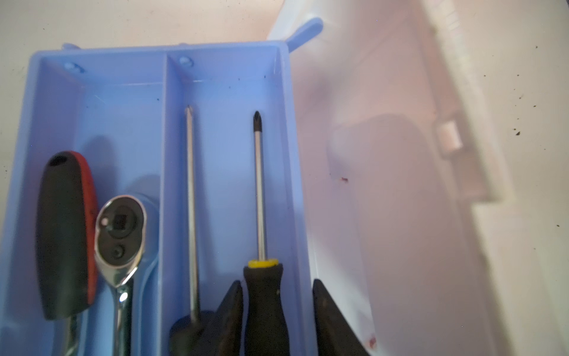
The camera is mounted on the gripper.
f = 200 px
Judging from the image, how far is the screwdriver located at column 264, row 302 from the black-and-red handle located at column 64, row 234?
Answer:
4.0 inches
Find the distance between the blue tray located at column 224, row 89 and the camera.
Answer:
5.2 inches
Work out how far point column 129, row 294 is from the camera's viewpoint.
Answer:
3.9 inches
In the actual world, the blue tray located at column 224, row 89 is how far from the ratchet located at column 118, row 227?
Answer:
3.8 inches
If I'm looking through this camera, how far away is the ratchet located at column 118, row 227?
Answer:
4.0 inches
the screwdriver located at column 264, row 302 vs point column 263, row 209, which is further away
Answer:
point column 263, row 209
